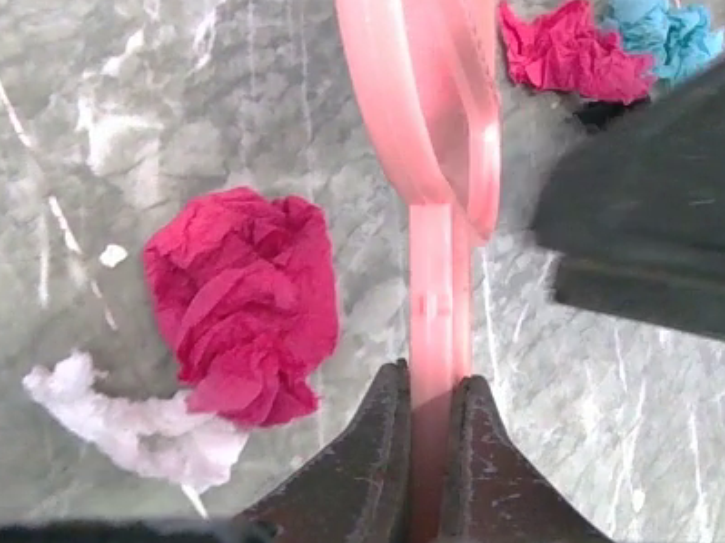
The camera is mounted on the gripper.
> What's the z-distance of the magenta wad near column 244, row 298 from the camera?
The depth is 0.209 m.
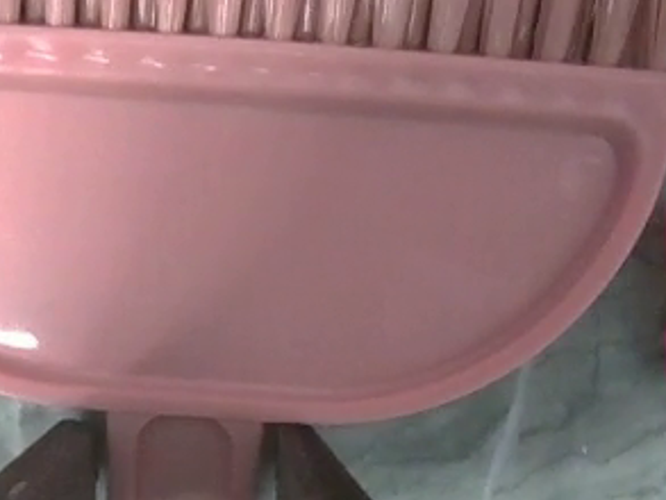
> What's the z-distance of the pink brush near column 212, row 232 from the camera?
The depth is 0.126 m.
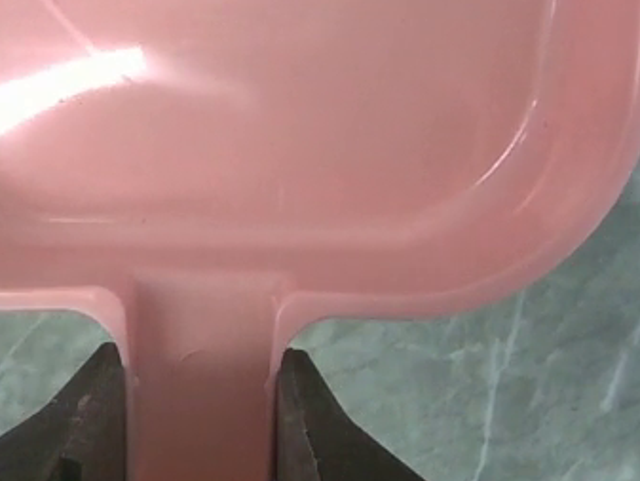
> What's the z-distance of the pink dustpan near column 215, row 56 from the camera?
The depth is 0.143 m.
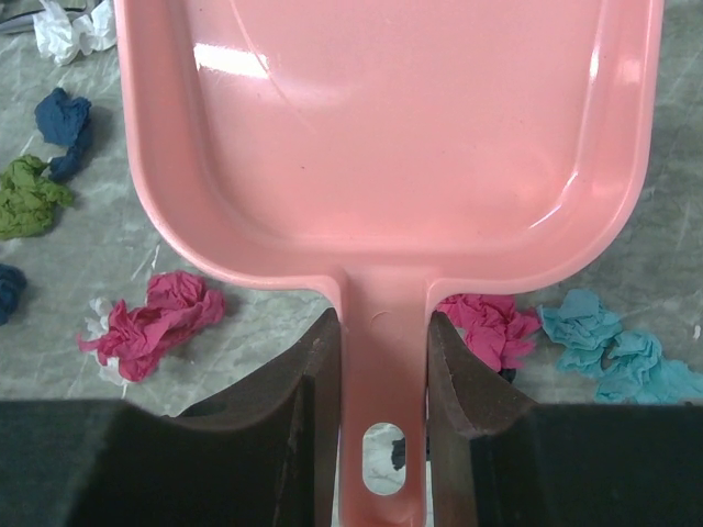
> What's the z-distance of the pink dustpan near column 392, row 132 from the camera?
The depth is 0.146 m.
